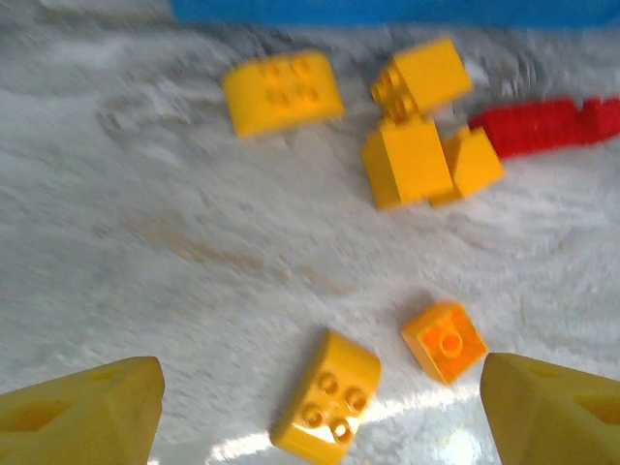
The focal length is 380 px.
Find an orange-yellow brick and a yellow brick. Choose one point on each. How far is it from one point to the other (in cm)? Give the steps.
Orange-yellow brick: at (442, 338), depth ≈ 19.9 cm
Yellow brick: at (276, 92), depth ≈ 19.4 cm
Difference across the image ≈ 15.4 cm
Depth difference = 19.9 − 19.4 = 0.5 cm
Total distance = √(difference across the image² + depth difference²) = √(15.4² + 0.5²) = 15.4 cm
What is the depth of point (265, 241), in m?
0.20
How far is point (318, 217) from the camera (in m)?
0.21
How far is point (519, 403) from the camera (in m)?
0.08
